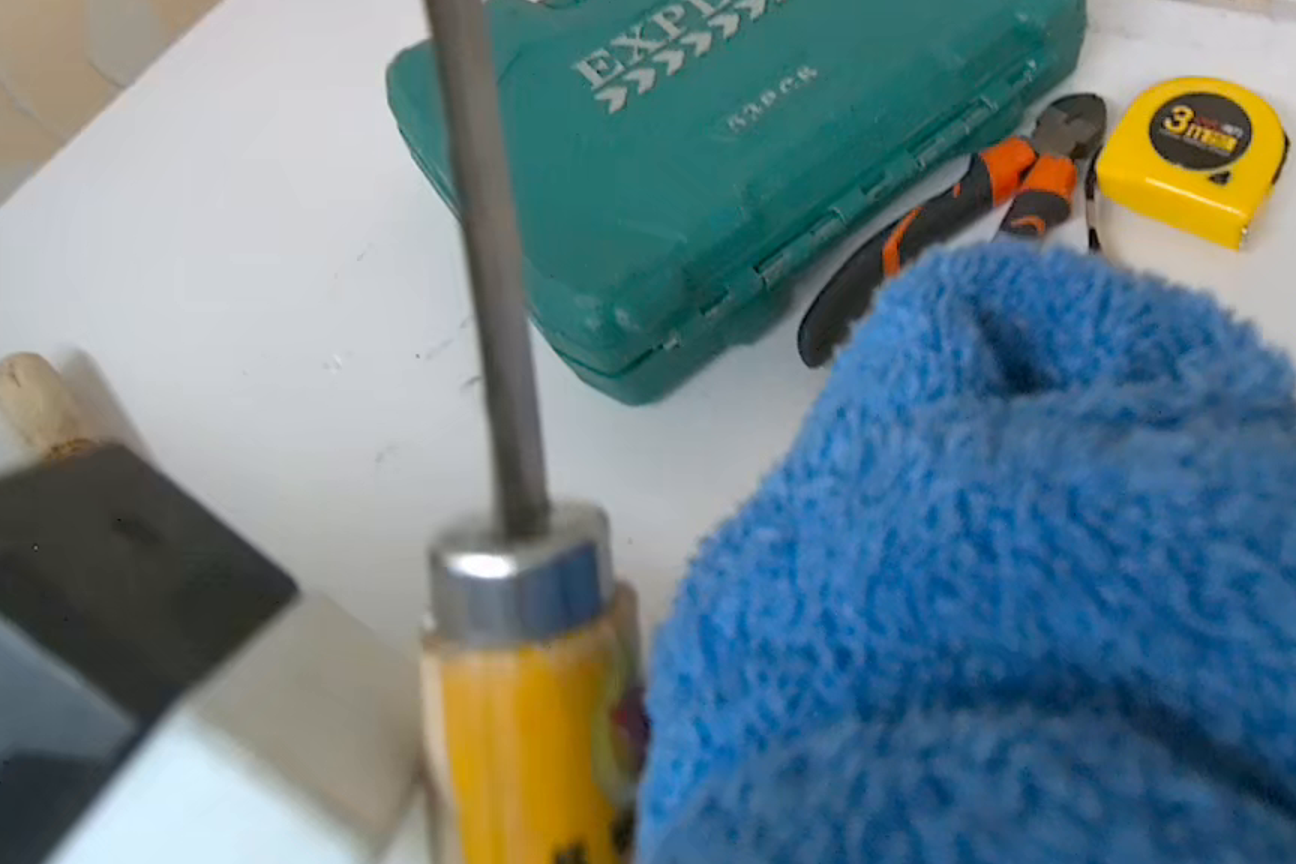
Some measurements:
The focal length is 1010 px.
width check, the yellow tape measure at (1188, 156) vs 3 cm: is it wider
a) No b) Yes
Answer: b
